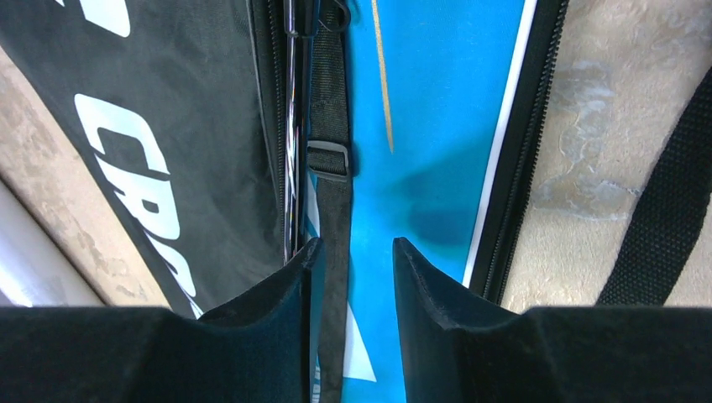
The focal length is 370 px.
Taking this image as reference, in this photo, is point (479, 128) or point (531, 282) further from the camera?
point (531, 282)

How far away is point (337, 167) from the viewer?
0.158m

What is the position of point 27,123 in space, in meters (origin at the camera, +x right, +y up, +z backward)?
(-0.303, 0.076, -0.326)

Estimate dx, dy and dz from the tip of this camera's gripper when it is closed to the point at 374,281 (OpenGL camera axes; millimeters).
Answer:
(8, -23, -39)

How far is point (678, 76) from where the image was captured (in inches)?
4.06

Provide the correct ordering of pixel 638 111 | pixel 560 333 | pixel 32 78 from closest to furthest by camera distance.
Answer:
pixel 560 333, pixel 638 111, pixel 32 78

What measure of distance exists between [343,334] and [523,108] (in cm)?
16.6

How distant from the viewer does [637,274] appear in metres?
0.132

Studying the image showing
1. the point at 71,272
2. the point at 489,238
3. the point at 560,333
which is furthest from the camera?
the point at 71,272

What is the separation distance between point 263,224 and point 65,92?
13.3 centimetres

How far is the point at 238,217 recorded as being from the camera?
0.203 meters

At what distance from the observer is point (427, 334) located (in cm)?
6.7

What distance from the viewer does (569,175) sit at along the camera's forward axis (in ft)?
0.426

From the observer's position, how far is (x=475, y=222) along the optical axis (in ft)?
0.463

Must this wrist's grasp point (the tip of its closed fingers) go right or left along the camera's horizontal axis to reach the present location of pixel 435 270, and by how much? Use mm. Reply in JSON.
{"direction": "right", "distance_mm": 22}

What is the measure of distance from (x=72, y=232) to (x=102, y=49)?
0.318 metres

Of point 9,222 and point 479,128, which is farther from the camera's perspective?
point 9,222

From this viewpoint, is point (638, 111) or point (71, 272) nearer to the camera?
point (638, 111)

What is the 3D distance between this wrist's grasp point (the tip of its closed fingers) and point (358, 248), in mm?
32

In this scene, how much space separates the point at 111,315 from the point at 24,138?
1.433 feet

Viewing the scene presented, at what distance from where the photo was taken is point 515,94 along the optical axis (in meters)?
0.112

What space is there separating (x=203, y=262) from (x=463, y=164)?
0.577 ft

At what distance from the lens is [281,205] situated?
17.6 cm

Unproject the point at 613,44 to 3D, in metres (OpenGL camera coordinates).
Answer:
(0.074, 0.048, -0.107)

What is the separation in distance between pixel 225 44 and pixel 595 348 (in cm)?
15.1

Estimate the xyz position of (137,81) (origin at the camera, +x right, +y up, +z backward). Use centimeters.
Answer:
(-11.2, 6.2, -17.9)

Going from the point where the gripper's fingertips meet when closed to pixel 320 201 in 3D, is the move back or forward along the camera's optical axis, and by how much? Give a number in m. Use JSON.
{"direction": "forward", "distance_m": 0.028}
